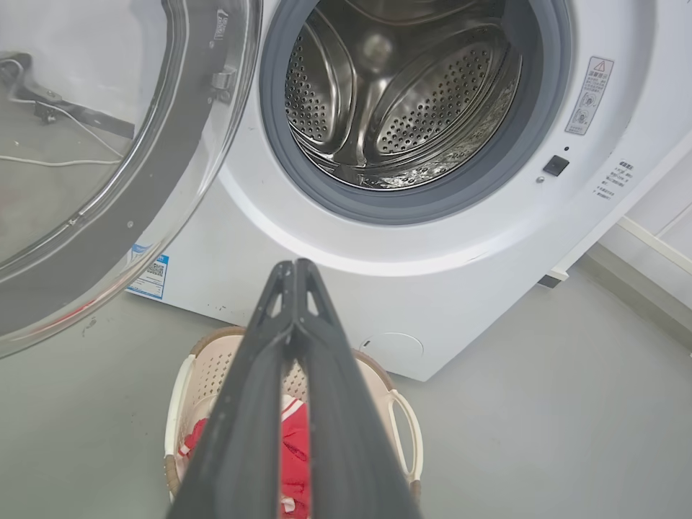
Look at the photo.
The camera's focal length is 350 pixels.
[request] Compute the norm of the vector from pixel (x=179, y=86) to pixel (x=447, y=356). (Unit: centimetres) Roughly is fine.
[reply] ~61 centimetres
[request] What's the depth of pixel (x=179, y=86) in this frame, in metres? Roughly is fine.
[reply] Depth: 0.26 metres.
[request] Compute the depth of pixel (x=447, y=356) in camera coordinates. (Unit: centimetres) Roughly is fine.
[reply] The camera is 68 centimetres from pixel (x=447, y=356).
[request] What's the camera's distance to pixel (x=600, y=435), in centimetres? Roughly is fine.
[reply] Estimated at 89 centimetres.
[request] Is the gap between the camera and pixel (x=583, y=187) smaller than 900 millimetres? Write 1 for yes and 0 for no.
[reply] 1
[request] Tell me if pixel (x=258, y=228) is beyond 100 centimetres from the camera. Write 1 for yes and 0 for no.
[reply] 0
